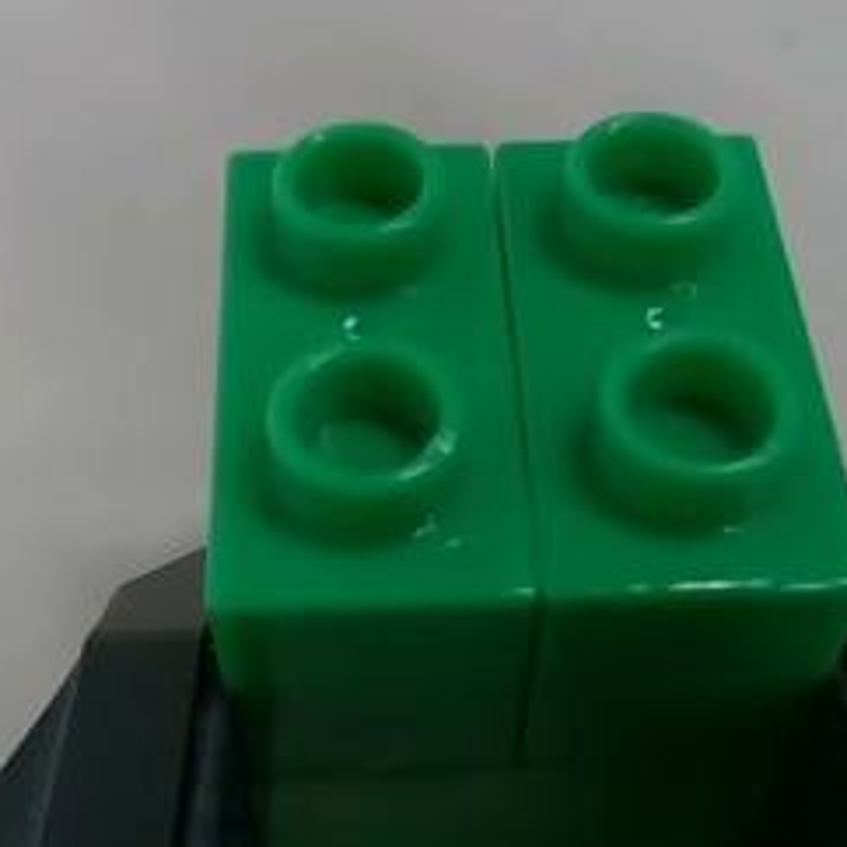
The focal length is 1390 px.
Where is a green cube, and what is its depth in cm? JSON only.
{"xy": [372, 593], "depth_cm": 6.9}
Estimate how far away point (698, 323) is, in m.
0.078
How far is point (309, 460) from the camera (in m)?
0.070
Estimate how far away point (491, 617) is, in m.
0.070
